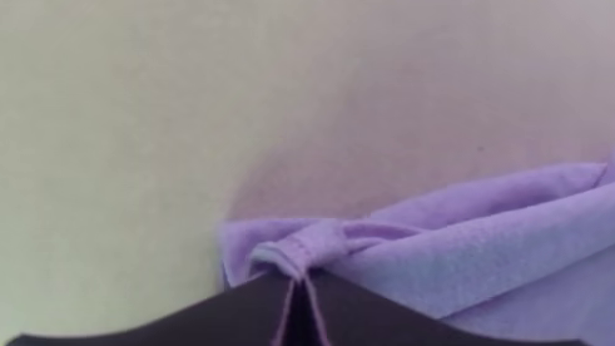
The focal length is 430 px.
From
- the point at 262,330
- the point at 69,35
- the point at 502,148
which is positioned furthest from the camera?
the point at 502,148

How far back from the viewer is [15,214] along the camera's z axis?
0.468 feet

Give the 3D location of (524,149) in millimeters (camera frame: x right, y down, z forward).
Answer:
(97, -10, 176)

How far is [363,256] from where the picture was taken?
0.14 m

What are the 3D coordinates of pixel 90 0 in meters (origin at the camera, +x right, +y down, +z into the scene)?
(-0.083, -0.066, 0.142)

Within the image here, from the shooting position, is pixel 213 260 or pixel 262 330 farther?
pixel 213 260

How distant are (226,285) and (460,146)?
10.9 centimetres

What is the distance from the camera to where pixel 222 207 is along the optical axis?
15.7 centimetres

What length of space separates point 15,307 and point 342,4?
0.600 feet

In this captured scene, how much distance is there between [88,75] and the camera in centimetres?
14.4

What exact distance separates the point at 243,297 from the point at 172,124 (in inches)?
3.53

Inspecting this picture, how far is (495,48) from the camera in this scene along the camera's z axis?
0.17 m

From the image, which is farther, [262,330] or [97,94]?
[97,94]

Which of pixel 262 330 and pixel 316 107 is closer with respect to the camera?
pixel 262 330

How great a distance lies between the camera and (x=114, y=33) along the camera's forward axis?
144mm

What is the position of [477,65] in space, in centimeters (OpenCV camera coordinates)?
(7.2, -4.5, 16.9)

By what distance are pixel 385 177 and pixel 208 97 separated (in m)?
0.07

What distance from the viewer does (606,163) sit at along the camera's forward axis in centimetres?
18.2

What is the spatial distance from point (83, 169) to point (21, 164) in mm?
28

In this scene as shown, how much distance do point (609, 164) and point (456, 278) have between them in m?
0.11

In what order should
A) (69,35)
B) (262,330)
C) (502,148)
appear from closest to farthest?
(262,330) → (69,35) → (502,148)

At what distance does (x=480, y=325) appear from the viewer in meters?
0.17

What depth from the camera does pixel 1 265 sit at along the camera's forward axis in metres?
0.14
